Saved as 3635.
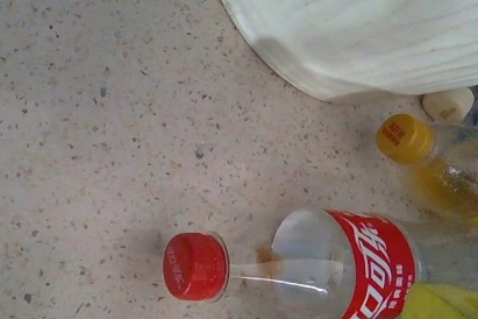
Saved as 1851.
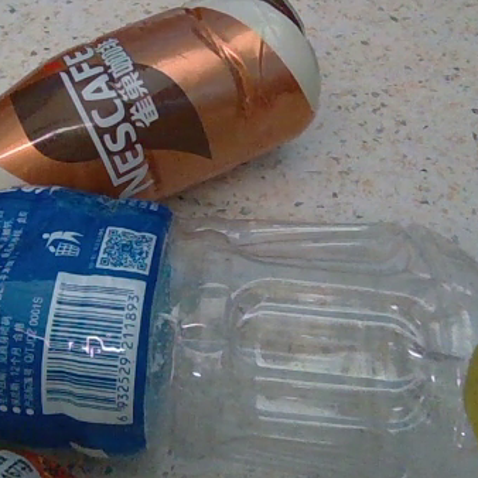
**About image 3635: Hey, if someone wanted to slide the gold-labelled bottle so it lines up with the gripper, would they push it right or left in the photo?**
left

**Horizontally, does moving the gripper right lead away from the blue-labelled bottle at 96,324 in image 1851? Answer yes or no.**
yes

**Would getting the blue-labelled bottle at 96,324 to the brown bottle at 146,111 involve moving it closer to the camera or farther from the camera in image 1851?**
farther

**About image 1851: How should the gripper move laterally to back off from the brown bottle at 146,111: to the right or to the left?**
right

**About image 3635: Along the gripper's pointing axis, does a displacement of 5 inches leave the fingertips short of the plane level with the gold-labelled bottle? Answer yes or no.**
yes

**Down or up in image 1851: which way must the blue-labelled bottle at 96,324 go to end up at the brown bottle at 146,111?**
up

